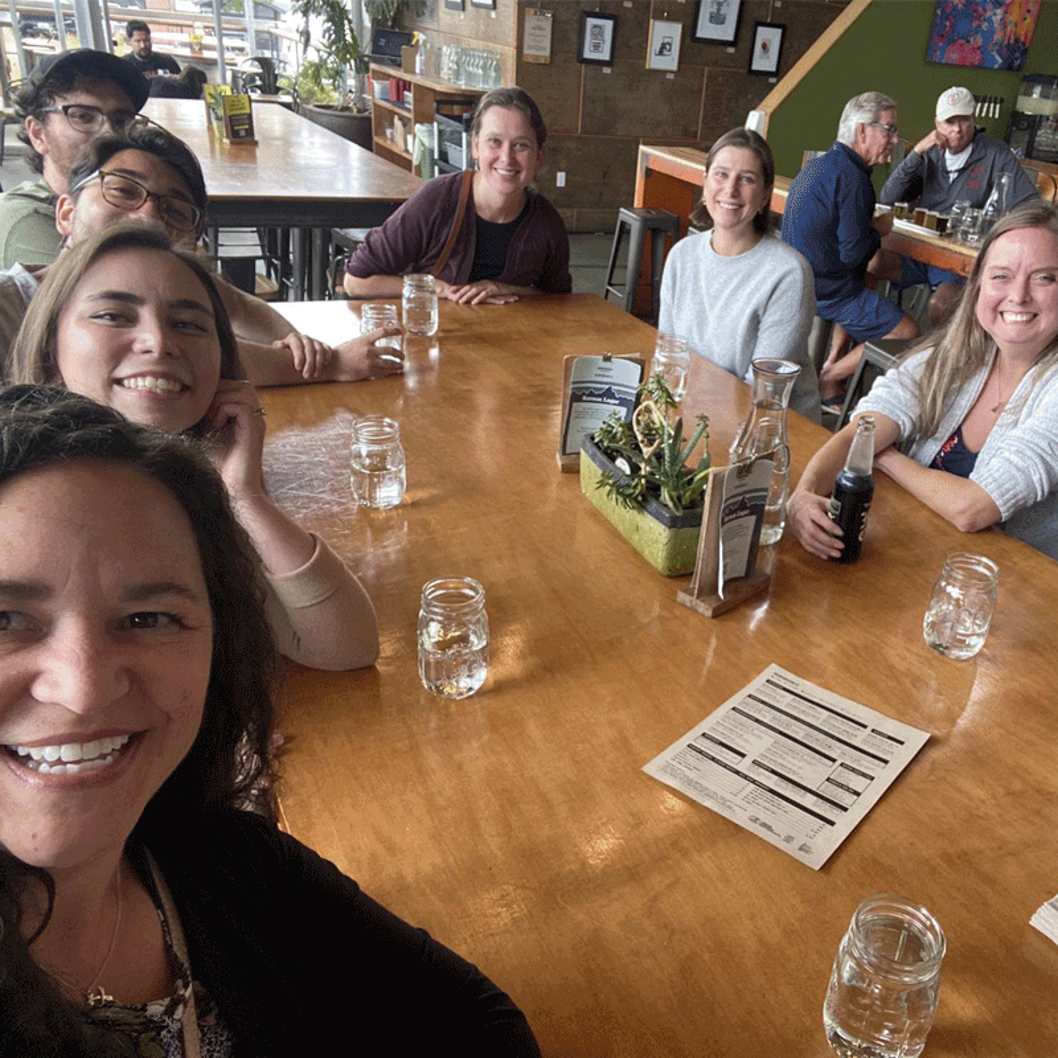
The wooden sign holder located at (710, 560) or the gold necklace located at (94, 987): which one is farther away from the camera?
the wooden sign holder
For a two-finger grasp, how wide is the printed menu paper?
0.20 meters
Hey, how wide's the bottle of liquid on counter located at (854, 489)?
0.05 meters
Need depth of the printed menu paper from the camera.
1.55 meters
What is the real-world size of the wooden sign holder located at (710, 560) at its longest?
0.19 meters
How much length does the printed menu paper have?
0.28 meters
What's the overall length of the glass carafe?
0.25 meters
